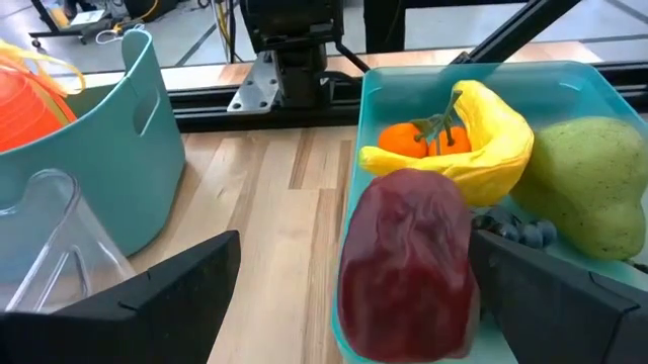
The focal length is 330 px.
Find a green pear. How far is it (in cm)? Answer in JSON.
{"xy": [587, 187], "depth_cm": 18.6}
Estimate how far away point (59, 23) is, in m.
3.287
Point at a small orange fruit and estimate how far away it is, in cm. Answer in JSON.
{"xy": [403, 139], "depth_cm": 27.6}
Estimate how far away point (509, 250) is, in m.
0.088
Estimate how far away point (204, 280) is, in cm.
8.1
